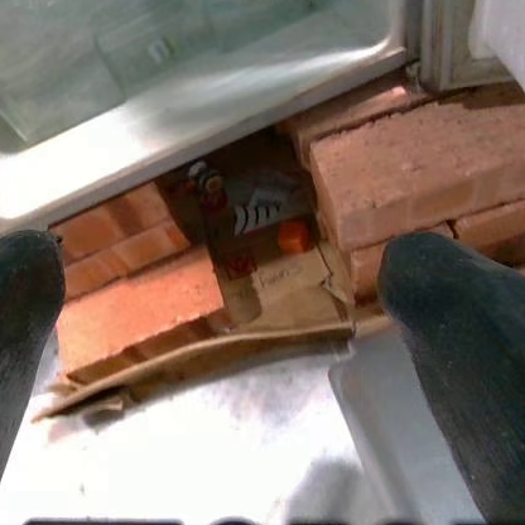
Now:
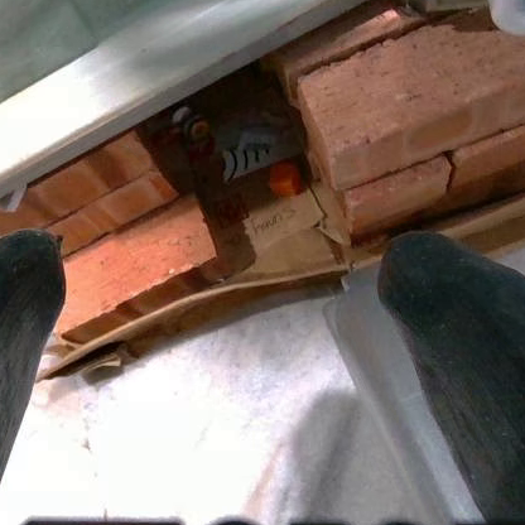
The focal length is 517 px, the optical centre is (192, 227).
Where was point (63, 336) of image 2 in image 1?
[68, 376]
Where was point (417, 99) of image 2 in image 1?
[421, 169]
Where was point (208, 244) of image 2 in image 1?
[216, 294]
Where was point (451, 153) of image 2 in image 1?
[453, 221]
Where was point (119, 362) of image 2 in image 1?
[120, 406]
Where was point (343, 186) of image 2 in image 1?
[349, 246]
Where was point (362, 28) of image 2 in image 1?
[372, 101]
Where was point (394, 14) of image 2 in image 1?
[402, 91]
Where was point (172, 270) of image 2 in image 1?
[179, 317]
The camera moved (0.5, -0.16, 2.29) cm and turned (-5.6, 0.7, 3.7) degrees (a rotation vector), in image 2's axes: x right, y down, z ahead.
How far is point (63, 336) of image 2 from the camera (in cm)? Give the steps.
Match in image 1: (68, 376)
Lens distortion: small
Without the rotation = (68, 376) rotated by (5.6, -0.7, -3.7) degrees = (72, 331)
Disparity in x = 72 - 63 = 9 px, too small to triangulate
Estimated depth: about 59.3 cm
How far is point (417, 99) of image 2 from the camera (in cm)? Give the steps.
Match in image 1: (421, 169)
Lens distortion: small
Without the rotation = (421, 169) rotated by (5.6, -0.7, -3.7) degrees = (411, 103)
Disparity in x = 411 - 417 = -6 px, too small to triangulate
Estimated depth: about 41.2 cm
